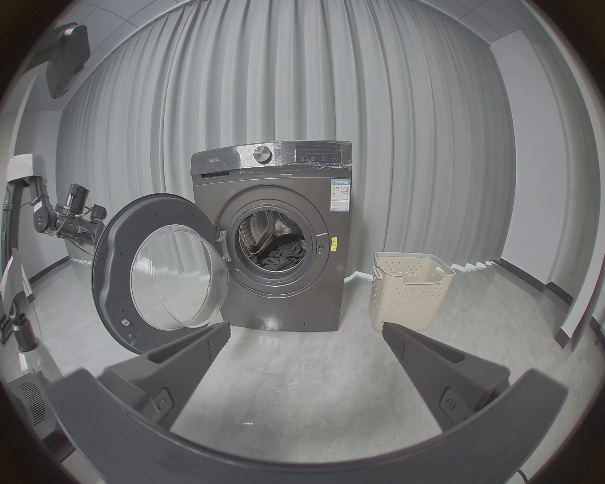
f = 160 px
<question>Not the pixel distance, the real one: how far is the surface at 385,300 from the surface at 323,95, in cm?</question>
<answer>121.7</answer>
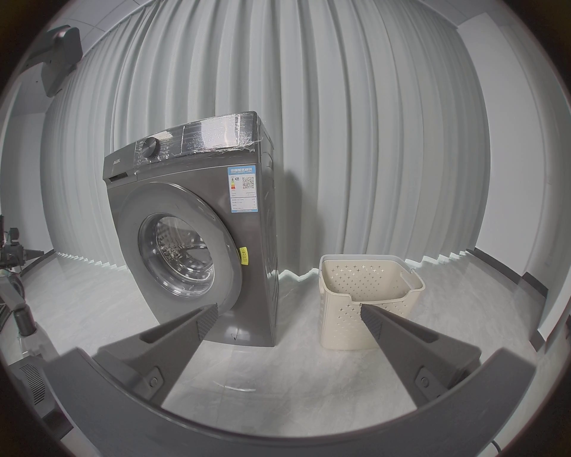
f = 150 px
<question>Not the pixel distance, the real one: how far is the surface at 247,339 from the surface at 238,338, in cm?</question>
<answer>4.0</answer>
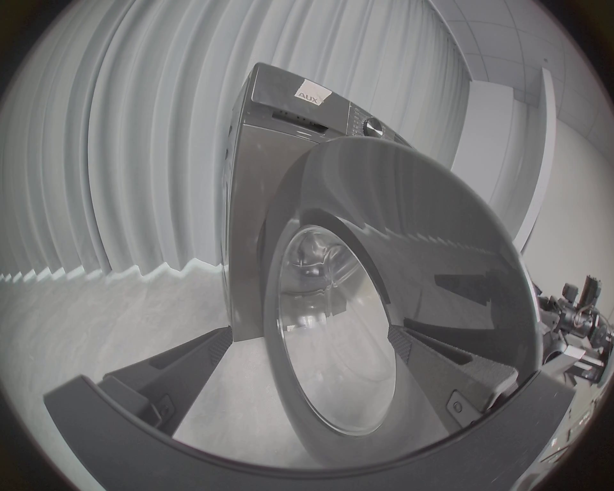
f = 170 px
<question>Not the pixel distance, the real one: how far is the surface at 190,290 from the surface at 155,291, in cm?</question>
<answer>18.7</answer>
